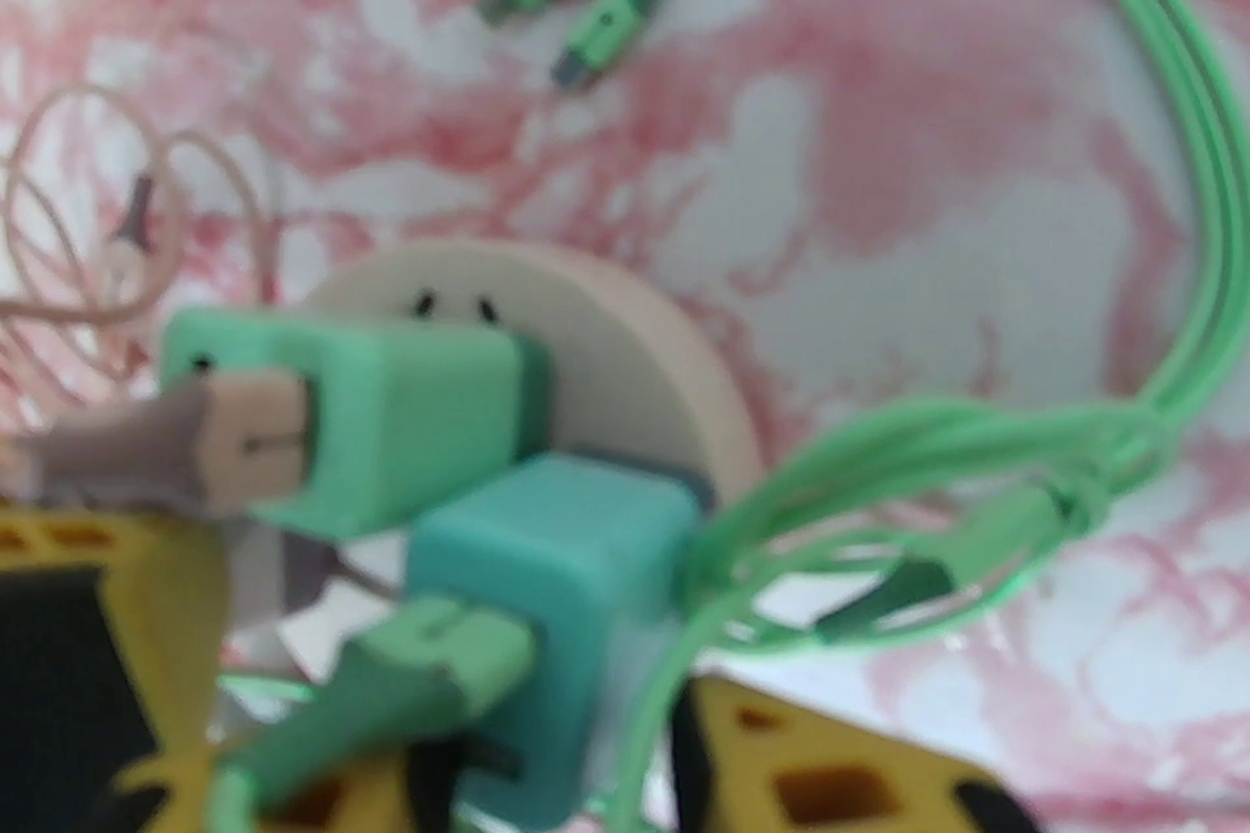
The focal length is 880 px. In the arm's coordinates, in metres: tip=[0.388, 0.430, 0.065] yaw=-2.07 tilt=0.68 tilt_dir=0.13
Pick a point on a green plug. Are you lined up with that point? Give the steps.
Green plug: at (367, 423)
Going straight down, the gripper lands at: (582, 728)
Gap right in the image: about -0.029 m
Gap up in the image: about 0.034 m
Image right, in the arm's axes = (cos(yaw), sin(yaw)) = (cos(-2.07), sin(-2.07)) = (-0.479, -0.878)
Image up, in the arm's axes = (-sin(yaw), cos(yaw)) = (0.878, -0.479)
Move = gap right * image right + gap up * image up = -0.029 * (-0.479, -0.878) + 0.034 * (0.878, -0.479) = (0.044, 0.009) m
Goal = tip + move = (0.388, 0.430) + (0.044, 0.009) = (0.432, 0.439) m
Length of the move = sqrt(0.044^2 + 0.009^2) = 0.045 m
Lined up (within 0.02 m)? 0.045 >= 0.02, so no
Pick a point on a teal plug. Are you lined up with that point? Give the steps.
Teal plug: at (550, 590)
Going straight down, the gripper lands at: (582, 728)
Gap right in the image: about -0.003 m
Gap up in the image: about 0.018 m
Image right, in the arm's axes = (cos(yaw), sin(yaw)) = (cos(-2.07), sin(-2.07)) = (-0.479, -0.878)
Image up, in the arm's axes = (-sin(yaw), cos(yaw)) = (0.878, -0.479)
Move = gap right * image right + gap up * image up = -0.003 * (-0.479, -0.878) + 0.018 * (0.878, -0.479) = (0.017, -0.006) m
Goal = tip + move = (0.388, 0.430) + (0.017, -0.006) = (0.405, 0.424) m
Length of the move = sqrt(0.017^2 + (-0.006)^2) = 0.018 m
Lined up (within 0.02 m)? 0.018 < 0.02, so yes
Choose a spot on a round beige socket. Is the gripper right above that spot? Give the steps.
Round beige socket: at (617, 318)
Going straight down, the gripper lands at: (582, 728)
Gap right in the image: about -0.011 m, after correcting for the viewing angle (in raw pixels, the point is right of the landing spot)
Gap up in the image: about 0.047 m
Image right, in the arm's axes = (cos(yaw), sin(yaw)) = (cos(-2.07), sin(-2.07)) = (-0.479, -0.878)
Image up, in the arm's axes = (-sin(yaw), cos(yaw)) = (0.878, -0.479)
Move = gap right * image right + gap up * image up = -0.011 * (-0.479, -0.878) + 0.047 * (0.878, -0.479) = (0.047, -0.013) m
Goal = tip + move = (0.388, 0.430) + (0.047, -0.013) = (0.435, 0.417) m
Length of the move = sqrt(0.047^2 + (-0.013)^2) = 0.049 m
Lined up (within 0.02 m)? 0.049 >= 0.02, so no
